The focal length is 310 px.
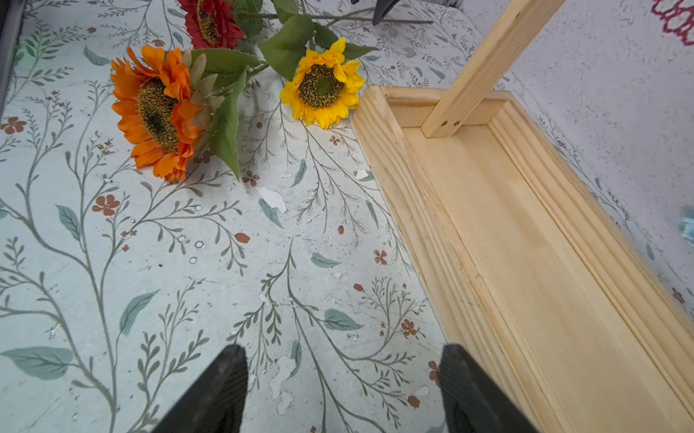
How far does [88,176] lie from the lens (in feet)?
0.74

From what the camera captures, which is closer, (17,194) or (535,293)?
(17,194)

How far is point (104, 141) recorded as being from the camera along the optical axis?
24.3 cm

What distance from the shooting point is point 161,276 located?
0.705 feet

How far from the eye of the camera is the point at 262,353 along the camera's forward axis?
8.52 inches

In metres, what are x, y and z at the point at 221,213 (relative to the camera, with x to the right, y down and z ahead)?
(-0.101, -0.004, 0.251)

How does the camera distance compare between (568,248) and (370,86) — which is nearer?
(370,86)

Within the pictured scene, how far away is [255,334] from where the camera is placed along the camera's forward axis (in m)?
0.22

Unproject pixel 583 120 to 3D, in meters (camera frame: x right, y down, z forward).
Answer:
(0.420, -0.162, 0.546)

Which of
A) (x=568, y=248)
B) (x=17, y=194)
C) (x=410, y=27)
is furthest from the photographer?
(x=410, y=27)

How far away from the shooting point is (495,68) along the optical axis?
315mm

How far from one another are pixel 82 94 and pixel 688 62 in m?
0.73

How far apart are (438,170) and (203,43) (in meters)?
0.29

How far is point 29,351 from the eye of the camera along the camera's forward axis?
0.18 m

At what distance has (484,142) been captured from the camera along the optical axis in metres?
0.42

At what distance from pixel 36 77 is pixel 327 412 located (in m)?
0.34

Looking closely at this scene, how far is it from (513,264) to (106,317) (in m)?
0.35

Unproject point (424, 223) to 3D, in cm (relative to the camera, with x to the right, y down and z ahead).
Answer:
(6.7, 0.4, 27.1)

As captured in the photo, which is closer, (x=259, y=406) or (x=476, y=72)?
(x=259, y=406)

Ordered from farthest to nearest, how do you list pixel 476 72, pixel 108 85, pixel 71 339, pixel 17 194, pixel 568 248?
pixel 568 248 > pixel 476 72 > pixel 108 85 > pixel 17 194 > pixel 71 339

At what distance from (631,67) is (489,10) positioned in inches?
11.79

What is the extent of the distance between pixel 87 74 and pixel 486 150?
448 millimetres

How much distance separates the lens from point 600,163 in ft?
1.76
